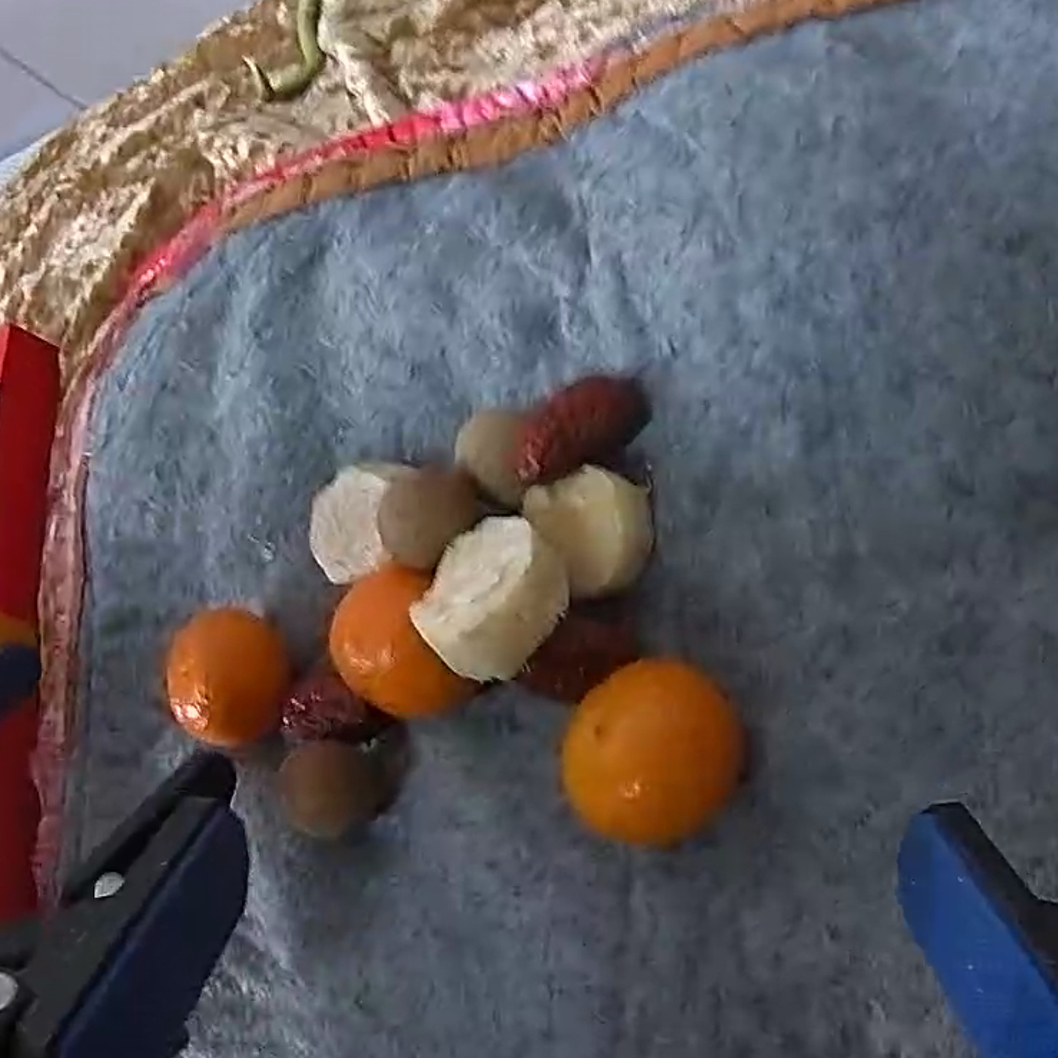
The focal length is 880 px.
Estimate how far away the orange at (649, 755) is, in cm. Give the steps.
Physical size ≈ 3.4 cm
Endpoints: (584, 821), (717, 688)
Apparent size = √((717 - 584)² + (821 - 688)²) = 188 px
Distance = focal length · physical size / apparent size = 880 · 3.4 / 188 = 15.9 cm
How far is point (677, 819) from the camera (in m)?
0.15
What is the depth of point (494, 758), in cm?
18.8
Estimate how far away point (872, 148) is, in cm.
16.4
